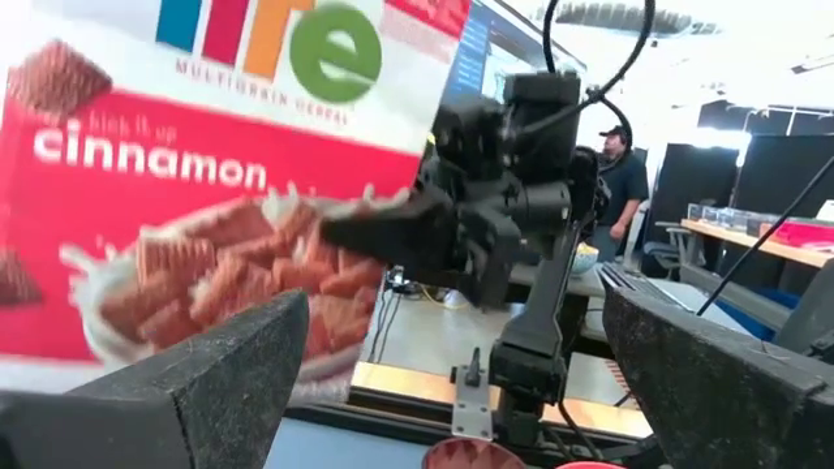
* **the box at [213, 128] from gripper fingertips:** 16.6 centimetres
